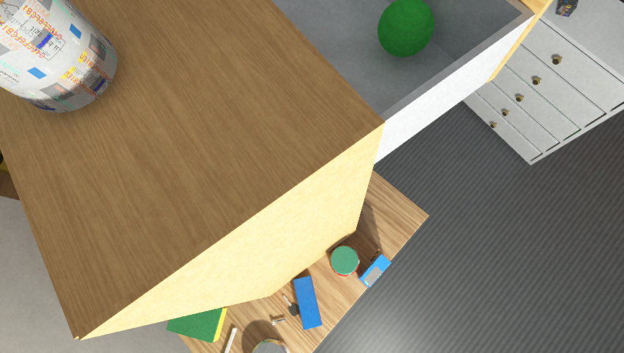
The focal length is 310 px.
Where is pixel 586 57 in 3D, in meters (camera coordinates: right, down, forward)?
(0.942, -0.407, 1.076)

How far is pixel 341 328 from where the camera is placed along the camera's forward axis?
145.8 centimetres

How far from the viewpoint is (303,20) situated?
0.45 m

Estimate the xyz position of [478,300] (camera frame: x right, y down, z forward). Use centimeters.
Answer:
(76.6, 57.0, 144.2)

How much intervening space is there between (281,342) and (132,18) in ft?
2.20

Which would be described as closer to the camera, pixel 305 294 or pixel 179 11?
pixel 179 11

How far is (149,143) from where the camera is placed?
0.25m

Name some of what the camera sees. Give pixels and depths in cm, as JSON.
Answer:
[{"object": "ball", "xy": [405, 27], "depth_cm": 35.9}, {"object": "block", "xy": [307, 302], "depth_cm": 71.2}, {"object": "box", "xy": [374, 270], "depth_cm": 67.1}, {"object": "sponge", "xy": [199, 324], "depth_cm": 71.3}]

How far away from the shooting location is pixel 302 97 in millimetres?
249

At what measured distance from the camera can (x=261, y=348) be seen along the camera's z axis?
68.8 centimetres

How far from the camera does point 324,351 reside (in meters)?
1.44

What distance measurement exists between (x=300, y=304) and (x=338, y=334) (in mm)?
872

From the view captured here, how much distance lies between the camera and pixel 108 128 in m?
0.26

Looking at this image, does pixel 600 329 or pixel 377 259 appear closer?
pixel 377 259

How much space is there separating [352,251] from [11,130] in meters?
0.57

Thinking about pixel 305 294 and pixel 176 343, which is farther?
pixel 176 343

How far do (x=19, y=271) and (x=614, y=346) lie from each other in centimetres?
217.9

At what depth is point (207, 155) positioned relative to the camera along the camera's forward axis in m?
0.24
